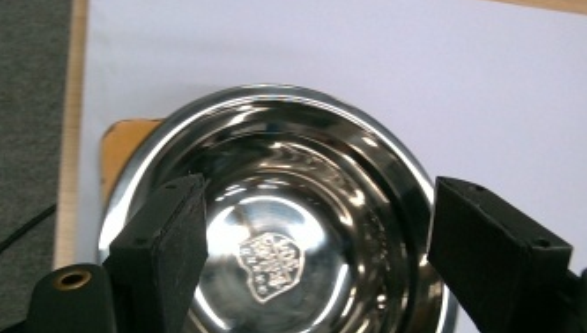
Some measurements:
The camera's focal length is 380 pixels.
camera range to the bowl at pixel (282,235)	186mm
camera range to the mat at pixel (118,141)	184mm
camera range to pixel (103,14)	216mm
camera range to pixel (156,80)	210mm
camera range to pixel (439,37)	294mm
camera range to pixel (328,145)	175mm
